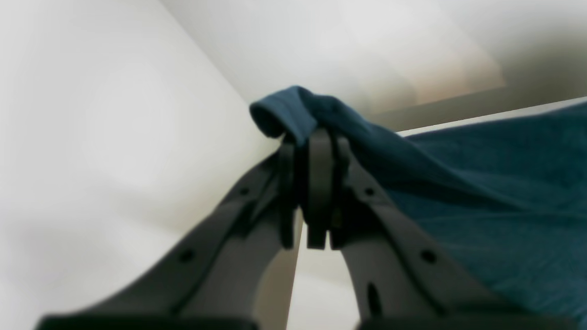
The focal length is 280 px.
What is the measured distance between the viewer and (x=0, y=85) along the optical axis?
1.127ft

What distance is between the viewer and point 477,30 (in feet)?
1.51

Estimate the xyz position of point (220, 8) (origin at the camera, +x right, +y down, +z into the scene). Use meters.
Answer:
(-0.133, -0.288, 0.520)

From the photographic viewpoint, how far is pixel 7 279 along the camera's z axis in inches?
13.04

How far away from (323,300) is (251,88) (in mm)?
477

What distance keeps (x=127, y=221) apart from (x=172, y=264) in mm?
453

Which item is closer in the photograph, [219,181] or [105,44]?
[105,44]

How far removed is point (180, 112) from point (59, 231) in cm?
26.4

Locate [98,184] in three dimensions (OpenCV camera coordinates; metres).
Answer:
(-0.280, 0.029, 0.418)

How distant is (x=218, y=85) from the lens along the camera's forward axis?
0.62m

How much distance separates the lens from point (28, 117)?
14.26 inches

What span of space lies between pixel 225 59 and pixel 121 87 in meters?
0.22

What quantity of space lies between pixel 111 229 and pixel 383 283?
46.6 centimetres

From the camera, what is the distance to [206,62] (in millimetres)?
603

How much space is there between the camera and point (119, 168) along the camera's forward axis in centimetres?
44.2

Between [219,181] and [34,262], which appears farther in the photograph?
[219,181]

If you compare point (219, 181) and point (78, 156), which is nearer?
point (78, 156)

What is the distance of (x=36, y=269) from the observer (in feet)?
1.16

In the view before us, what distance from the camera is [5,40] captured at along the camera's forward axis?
1.153 ft

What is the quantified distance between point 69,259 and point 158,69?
12.89 inches

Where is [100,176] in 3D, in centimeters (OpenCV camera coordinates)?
(-27.8, 1.6, 42.0)
